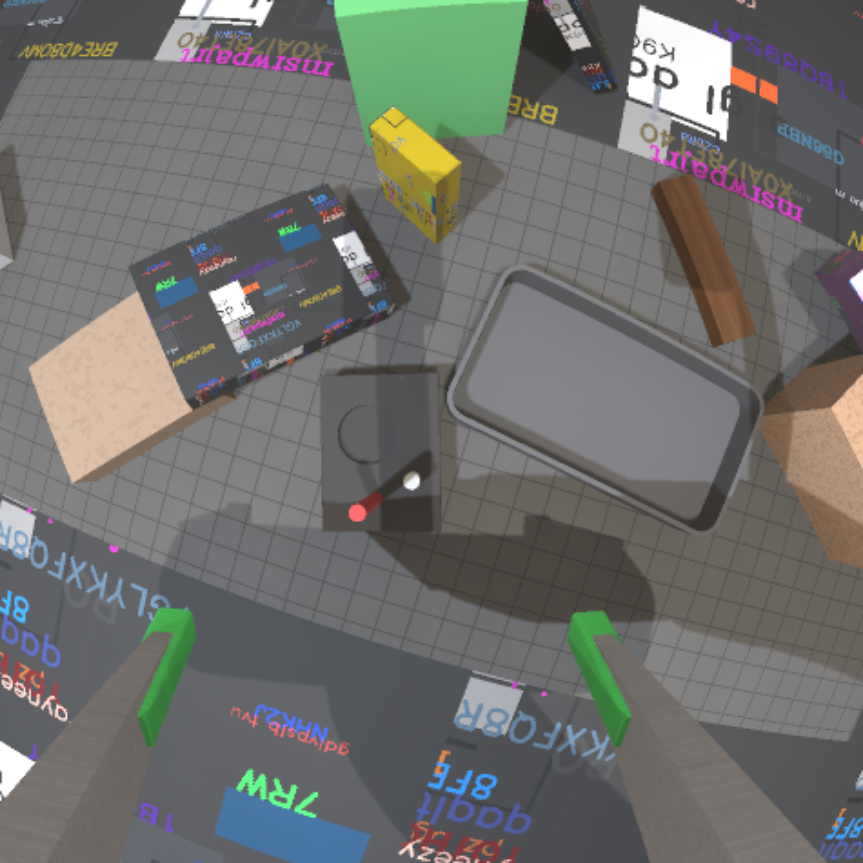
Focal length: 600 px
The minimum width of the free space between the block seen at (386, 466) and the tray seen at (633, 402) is 0.3 centimetres.
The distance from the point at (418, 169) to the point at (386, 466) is 11.9 centimetres.
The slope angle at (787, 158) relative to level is 0°.
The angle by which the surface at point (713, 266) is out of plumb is 90°.
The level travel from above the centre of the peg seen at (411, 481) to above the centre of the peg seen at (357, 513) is 1.8 centimetres.
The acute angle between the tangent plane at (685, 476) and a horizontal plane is 0°.
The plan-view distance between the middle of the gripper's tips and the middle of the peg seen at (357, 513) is 3.4 centimetres.
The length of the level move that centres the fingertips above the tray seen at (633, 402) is 11.8 centimetres.
